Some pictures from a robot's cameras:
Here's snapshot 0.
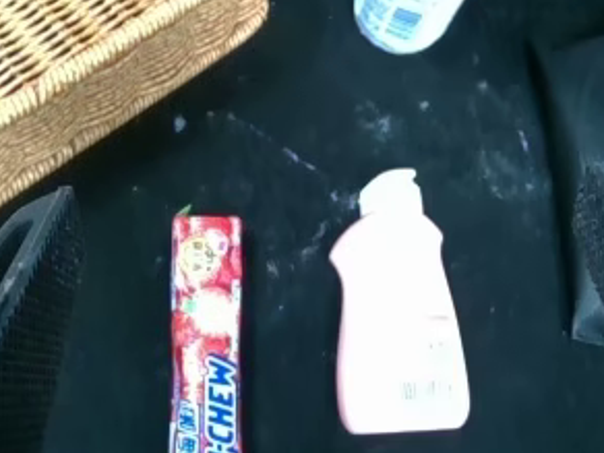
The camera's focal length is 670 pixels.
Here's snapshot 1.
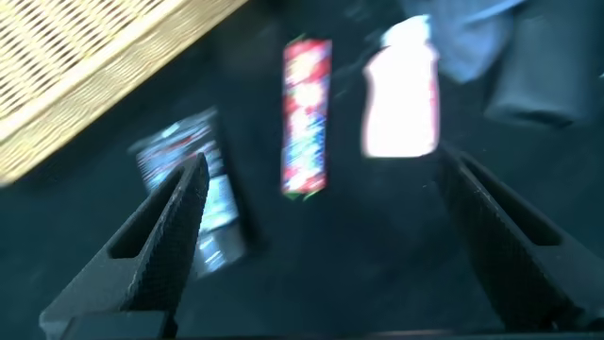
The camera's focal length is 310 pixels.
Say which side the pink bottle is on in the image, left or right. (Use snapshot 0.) right
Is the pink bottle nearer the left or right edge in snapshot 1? right
